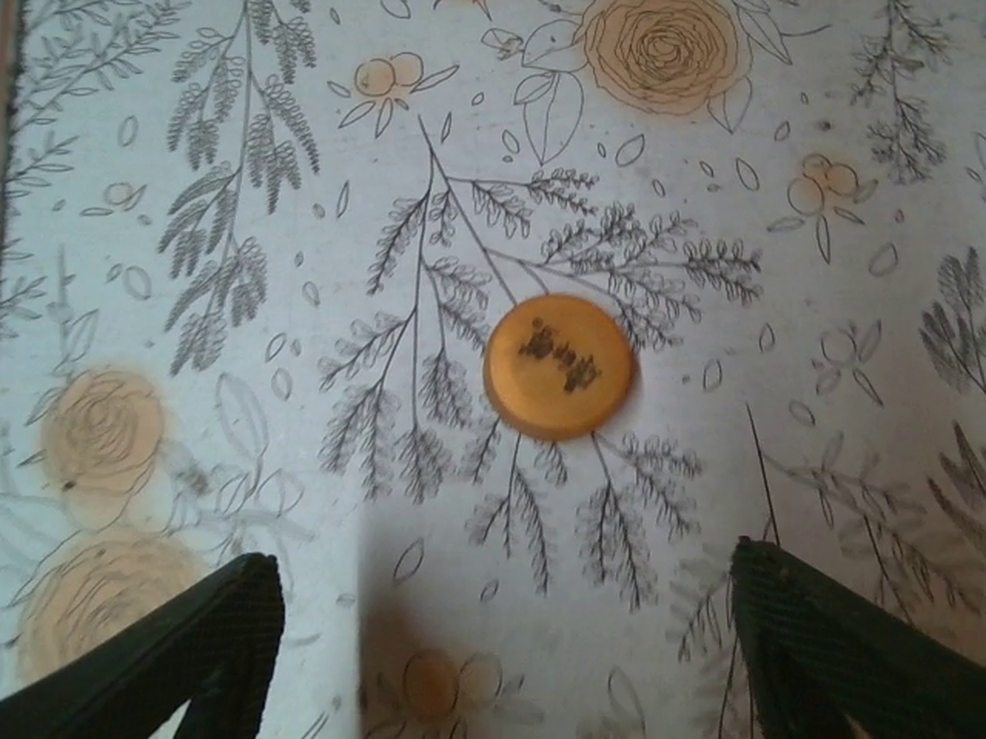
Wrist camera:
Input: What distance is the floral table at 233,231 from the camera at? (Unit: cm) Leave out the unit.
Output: 13.9
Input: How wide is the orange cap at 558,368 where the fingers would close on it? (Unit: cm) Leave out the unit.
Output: 3.0
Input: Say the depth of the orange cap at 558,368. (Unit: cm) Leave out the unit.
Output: 12.0
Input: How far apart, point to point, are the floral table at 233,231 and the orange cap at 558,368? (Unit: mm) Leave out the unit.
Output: 82
